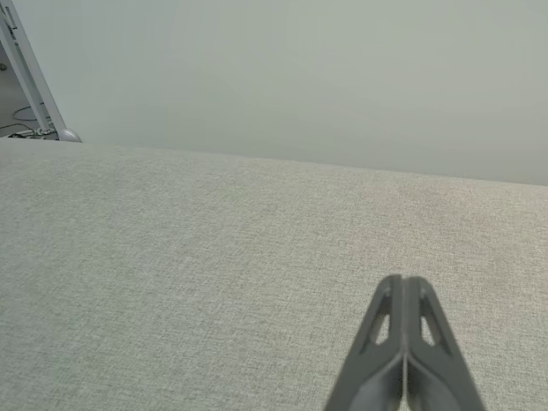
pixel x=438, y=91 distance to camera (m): 0.579
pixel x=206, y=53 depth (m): 0.719
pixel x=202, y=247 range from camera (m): 0.355
